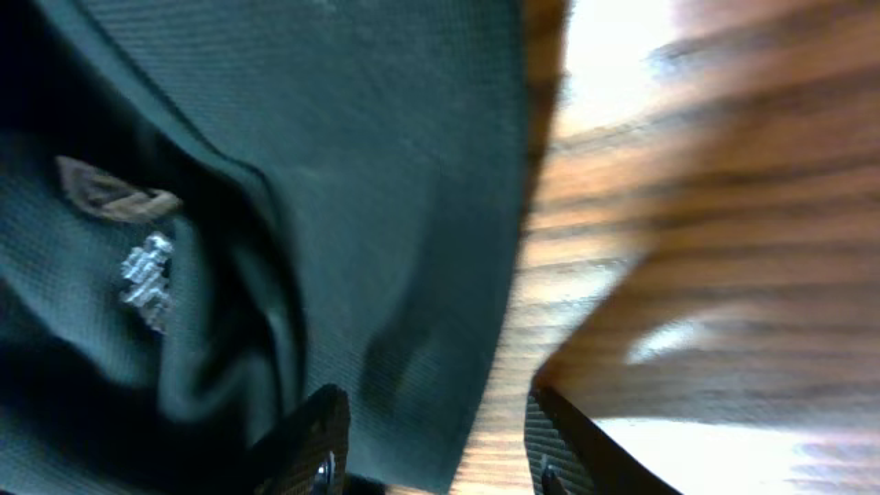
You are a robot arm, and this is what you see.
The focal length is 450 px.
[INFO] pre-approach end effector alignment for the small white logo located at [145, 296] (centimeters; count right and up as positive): (-7, +2)
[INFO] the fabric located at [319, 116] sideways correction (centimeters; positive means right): -2
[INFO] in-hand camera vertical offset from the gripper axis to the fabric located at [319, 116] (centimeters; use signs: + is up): +6
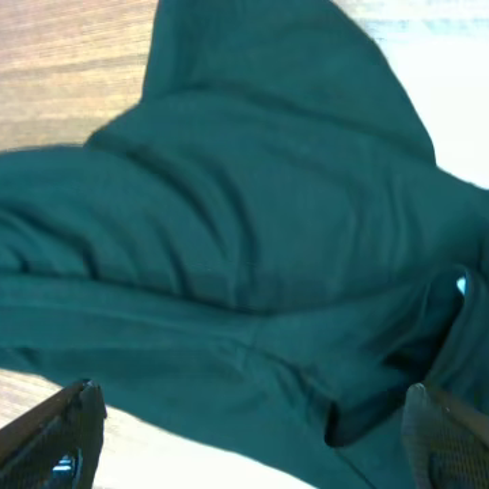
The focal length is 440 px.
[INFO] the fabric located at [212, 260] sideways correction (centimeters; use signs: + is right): -3
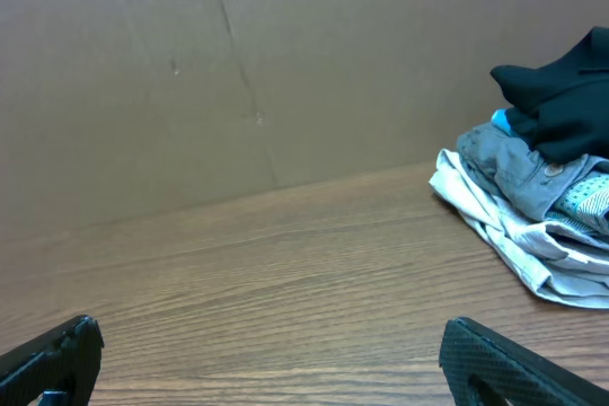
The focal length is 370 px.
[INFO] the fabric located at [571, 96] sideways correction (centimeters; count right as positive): +29
